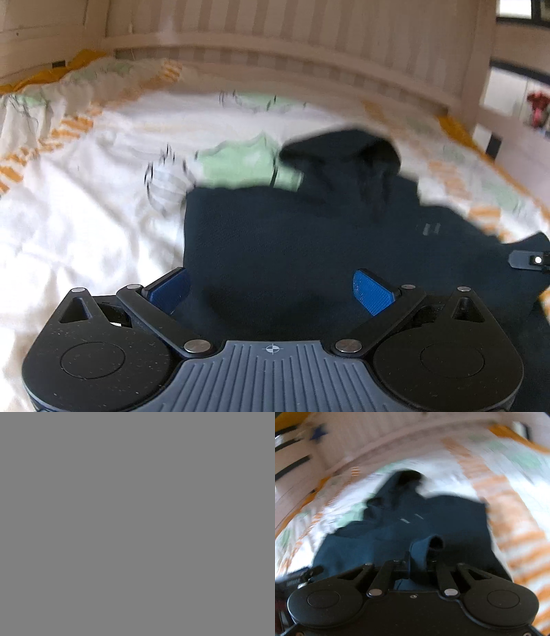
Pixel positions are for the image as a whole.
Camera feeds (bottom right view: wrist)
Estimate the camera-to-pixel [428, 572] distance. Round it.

0.09 m.

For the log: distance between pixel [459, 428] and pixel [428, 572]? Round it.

1.09 m.

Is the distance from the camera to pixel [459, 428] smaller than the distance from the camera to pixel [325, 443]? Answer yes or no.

Yes.

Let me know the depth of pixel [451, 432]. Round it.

0.78 m.

